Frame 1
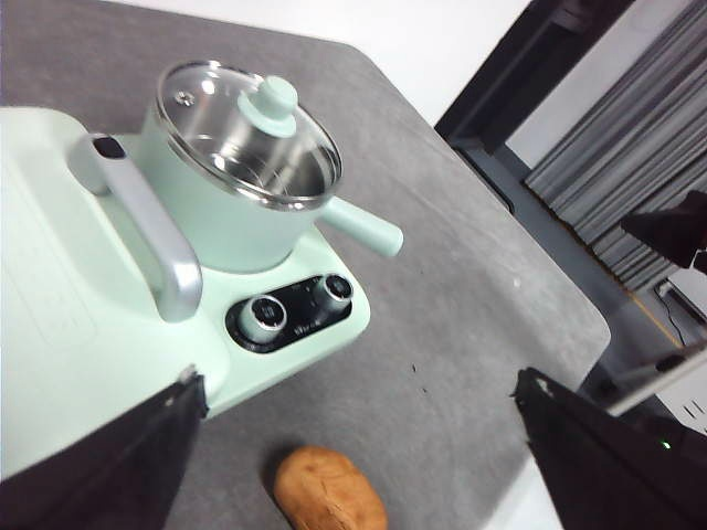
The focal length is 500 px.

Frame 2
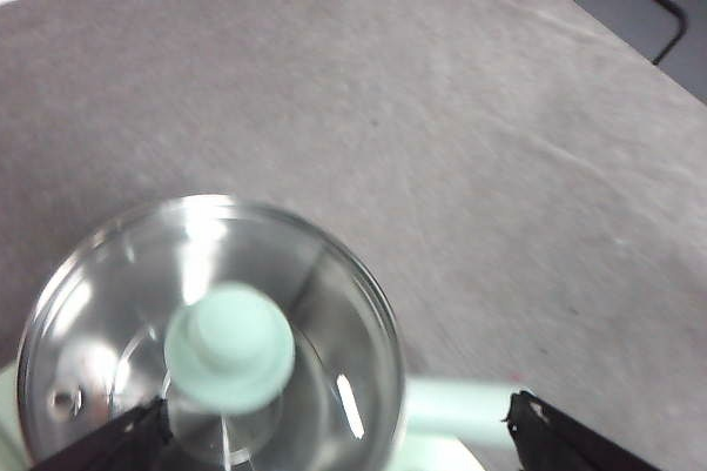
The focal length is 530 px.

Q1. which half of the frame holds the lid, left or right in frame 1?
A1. left

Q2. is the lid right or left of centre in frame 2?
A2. left

